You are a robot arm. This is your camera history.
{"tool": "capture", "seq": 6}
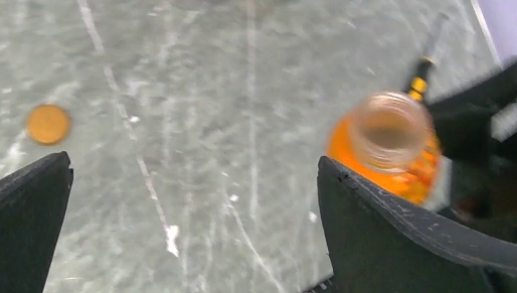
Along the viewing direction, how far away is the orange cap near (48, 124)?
40.4cm
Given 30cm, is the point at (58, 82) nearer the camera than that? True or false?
False
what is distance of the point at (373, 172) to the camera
24.7cm
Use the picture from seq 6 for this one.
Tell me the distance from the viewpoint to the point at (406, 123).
23.8cm
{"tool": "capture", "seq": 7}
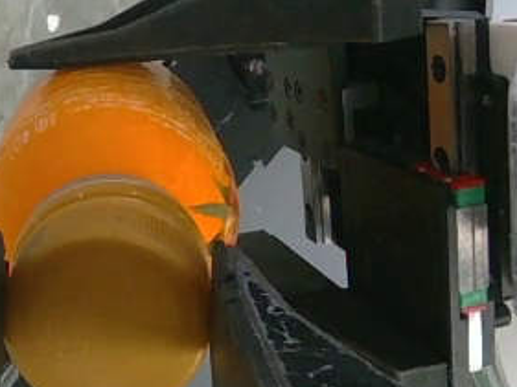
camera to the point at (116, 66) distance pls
20.7cm
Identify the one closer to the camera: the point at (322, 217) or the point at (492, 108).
The point at (492, 108)
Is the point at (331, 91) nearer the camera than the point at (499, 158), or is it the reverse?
The point at (499, 158)
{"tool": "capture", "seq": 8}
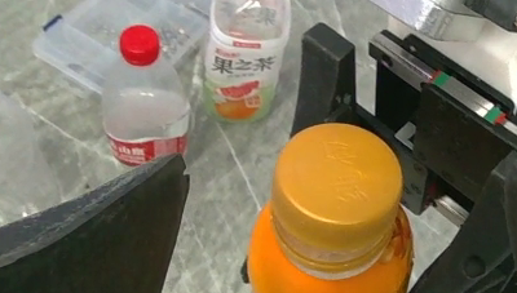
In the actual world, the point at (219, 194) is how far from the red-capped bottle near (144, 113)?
15.6cm
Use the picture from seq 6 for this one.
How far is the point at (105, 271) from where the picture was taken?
42.9cm
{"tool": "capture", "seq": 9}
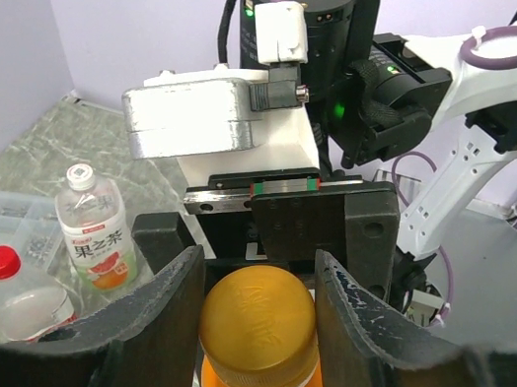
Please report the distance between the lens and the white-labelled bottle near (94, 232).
54.6cm
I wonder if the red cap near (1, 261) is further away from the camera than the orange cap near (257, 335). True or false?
True
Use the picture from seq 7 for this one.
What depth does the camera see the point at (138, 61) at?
20.4cm
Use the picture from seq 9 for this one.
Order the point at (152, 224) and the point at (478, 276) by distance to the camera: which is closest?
The point at (152, 224)
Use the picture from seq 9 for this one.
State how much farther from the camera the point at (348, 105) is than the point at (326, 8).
8.1cm
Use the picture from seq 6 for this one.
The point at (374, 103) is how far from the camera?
24.2cm
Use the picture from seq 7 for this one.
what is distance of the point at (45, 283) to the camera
13.5cm
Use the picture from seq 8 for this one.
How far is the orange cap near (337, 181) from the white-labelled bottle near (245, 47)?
41.8cm
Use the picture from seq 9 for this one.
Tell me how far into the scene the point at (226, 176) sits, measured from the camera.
19.0cm
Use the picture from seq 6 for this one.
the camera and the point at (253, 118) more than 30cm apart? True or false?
True
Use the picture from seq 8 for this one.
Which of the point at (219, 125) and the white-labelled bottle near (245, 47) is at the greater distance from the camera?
The point at (219, 125)
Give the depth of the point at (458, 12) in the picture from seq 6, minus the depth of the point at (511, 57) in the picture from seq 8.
53.3cm
